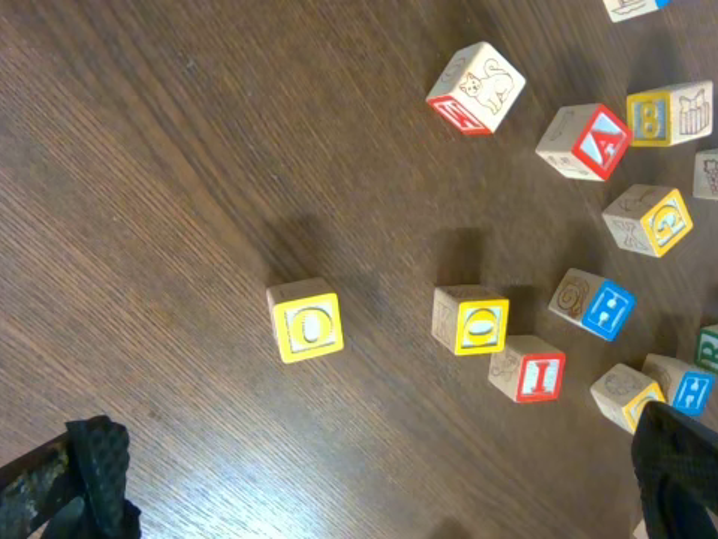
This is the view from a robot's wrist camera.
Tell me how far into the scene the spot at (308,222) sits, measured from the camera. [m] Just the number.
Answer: 0.251
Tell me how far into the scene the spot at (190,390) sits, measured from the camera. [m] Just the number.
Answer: 0.252
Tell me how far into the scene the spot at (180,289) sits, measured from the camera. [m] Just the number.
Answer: 0.240
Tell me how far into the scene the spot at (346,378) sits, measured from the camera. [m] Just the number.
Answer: 0.277
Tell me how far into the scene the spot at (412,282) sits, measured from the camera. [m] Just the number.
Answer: 0.276
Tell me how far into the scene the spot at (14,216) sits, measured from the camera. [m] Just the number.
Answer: 0.212
